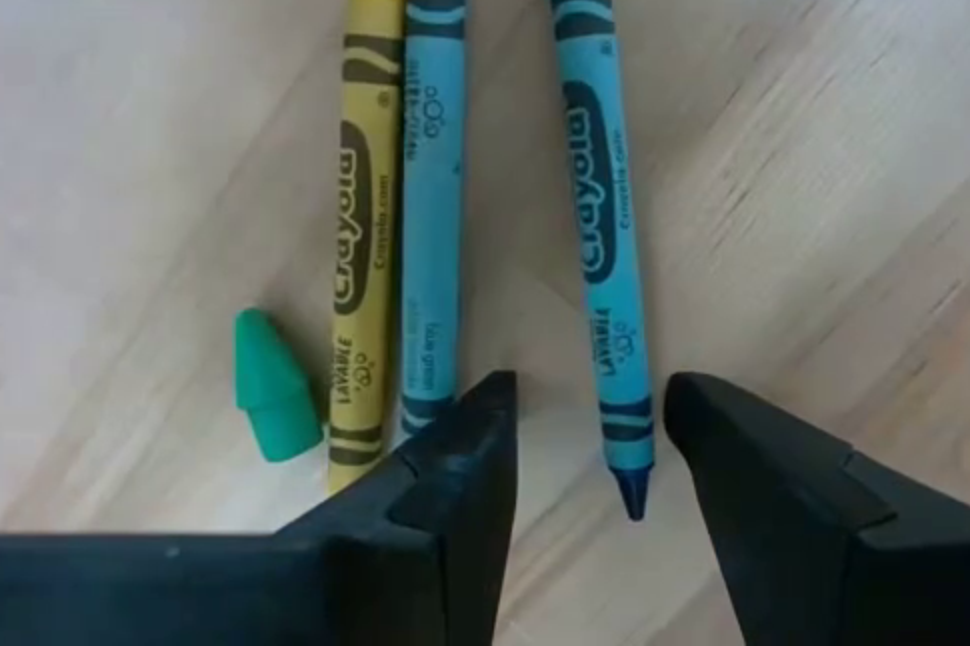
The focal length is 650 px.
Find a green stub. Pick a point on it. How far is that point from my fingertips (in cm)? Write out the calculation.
Where the fingertips would meet: pixel (612, 404), depth ~ 11.0 cm
Green stub: pixel (277, 387), depth ~ 10.3 cm
Forward = object depth - fingertip depth = 10.3 - 11.0 = -0.7 cm
Right of the fingertips ~ -5.4 cm
Down from the fingertips ~ -0.4 cm
Distance = sqrt(forward**2 + right**2 + down**2) = sqrt((-0.7)**2 + (-5.4)**2 + (-0.4)**2) = 5.5 cm
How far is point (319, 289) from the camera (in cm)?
10.5
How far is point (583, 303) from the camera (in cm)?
10.3
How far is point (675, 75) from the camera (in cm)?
9.3
